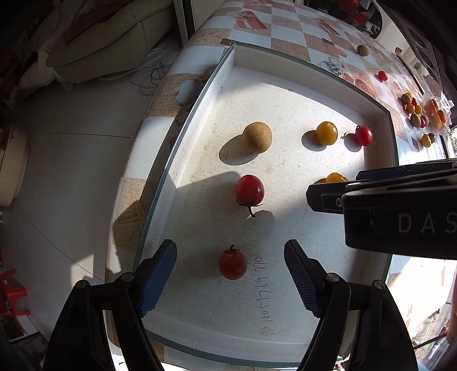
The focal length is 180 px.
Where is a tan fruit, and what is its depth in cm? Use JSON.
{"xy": [257, 137], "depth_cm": 12.8}
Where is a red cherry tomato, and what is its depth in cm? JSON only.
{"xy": [232, 262], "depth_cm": 11.9}
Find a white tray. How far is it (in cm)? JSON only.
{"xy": [205, 314], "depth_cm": 12.6}
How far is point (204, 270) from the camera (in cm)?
13.3
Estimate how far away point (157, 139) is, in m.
0.152
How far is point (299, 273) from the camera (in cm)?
8.4
